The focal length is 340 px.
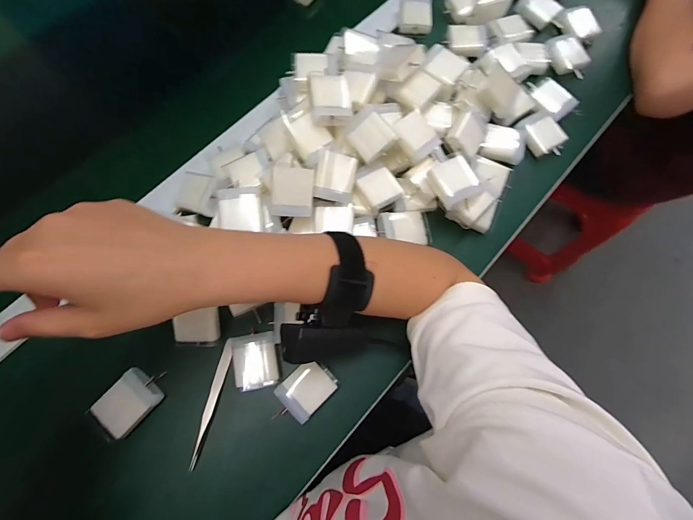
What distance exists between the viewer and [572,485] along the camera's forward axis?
0.149 meters

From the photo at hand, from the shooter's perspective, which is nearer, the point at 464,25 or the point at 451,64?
the point at 451,64

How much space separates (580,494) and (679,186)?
28.55 inches

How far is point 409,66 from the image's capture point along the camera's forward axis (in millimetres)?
353

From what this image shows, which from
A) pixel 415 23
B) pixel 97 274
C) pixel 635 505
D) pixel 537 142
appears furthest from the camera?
pixel 415 23

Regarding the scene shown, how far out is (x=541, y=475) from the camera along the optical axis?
15.5 cm

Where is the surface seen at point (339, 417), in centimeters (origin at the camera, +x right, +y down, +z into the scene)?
(-0.8, 18.7, 40.1)

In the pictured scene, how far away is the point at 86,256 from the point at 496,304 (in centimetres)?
26.8

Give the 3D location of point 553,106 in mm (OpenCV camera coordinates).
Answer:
(264, -195, 432)

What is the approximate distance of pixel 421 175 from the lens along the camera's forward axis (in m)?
0.369

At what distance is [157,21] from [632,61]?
72.5cm

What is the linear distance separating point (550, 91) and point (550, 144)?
7.9 centimetres

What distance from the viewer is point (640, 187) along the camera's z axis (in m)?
0.642

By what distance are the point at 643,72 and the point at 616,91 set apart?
3.1cm

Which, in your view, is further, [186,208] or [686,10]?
[686,10]

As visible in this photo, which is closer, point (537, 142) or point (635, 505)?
point (635, 505)

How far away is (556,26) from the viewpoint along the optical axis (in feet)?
1.520

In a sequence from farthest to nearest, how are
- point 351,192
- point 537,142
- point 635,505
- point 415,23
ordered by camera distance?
point 415,23 > point 537,142 > point 351,192 > point 635,505

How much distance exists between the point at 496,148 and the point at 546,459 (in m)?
0.340

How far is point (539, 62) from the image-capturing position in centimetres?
43.9

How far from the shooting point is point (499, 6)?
44.3 cm

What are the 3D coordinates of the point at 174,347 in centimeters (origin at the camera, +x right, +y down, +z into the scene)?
(-17.0, 8.7, 33.6)

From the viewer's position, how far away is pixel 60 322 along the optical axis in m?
0.196
